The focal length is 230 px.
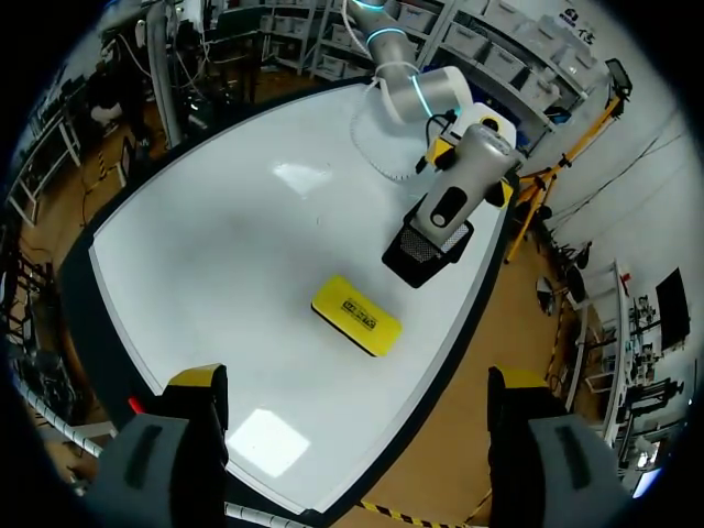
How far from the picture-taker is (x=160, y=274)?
24.0cm

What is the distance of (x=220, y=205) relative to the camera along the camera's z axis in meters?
0.305

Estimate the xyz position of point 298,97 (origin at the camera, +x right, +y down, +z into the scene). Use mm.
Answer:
(-155, -451, 470)

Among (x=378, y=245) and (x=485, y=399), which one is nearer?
(x=378, y=245)

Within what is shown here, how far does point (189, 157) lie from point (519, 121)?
90.62 inches

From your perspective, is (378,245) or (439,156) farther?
(378,245)

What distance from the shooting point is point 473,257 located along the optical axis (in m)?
0.392

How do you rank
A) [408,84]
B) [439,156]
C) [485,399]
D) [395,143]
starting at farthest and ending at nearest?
[485,399] > [395,143] > [408,84] > [439,156]

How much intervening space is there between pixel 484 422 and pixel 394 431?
4.251 ft

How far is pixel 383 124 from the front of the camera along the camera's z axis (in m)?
0.492

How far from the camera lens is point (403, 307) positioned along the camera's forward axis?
318 millimetres

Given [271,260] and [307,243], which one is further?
[307,243]

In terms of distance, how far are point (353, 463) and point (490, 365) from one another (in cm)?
132.7

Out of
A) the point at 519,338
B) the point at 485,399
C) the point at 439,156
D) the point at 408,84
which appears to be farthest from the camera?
the point at 519,338

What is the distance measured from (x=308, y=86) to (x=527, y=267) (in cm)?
281.4

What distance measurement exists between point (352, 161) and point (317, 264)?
0.226 m

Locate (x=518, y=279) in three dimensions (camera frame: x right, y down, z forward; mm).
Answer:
(1287, 84, 1536)

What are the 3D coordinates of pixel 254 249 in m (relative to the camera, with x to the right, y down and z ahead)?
(-0.141, -0.028, 0.295)

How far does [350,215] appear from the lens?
1.169 ft

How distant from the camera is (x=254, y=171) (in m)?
0.345

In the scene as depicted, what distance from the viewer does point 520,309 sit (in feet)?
4.686

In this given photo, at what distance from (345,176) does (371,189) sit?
0.167 ft

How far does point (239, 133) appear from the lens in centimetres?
37.3
